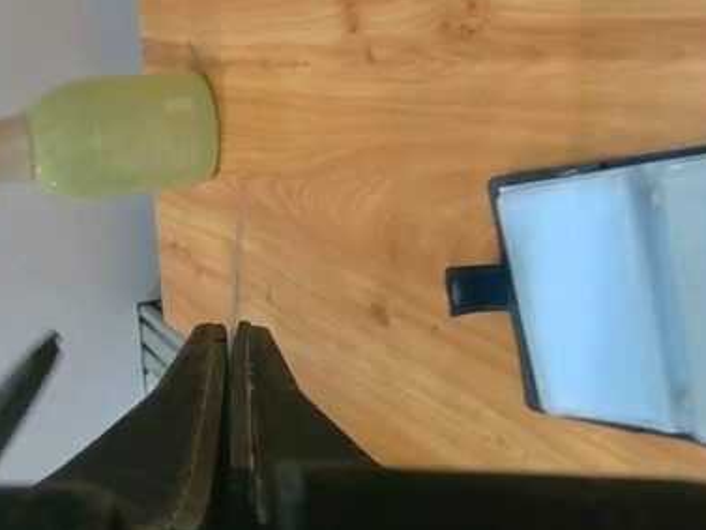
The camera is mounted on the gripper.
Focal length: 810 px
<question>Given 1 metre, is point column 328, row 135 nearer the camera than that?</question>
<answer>Yes.</answer>
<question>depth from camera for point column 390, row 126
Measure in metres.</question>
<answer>Roughly 0.420 metres.</answer>
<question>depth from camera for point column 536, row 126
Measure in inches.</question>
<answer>About 13.4 inches from the camera.</answer>
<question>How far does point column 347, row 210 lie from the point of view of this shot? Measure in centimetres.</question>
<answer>46.7 centimetres or so.</answer>
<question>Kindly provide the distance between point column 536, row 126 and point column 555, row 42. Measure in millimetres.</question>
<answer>34 millimetres</answer>
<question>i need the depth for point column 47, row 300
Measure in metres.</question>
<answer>Maybe 0.751 metres.</answer>
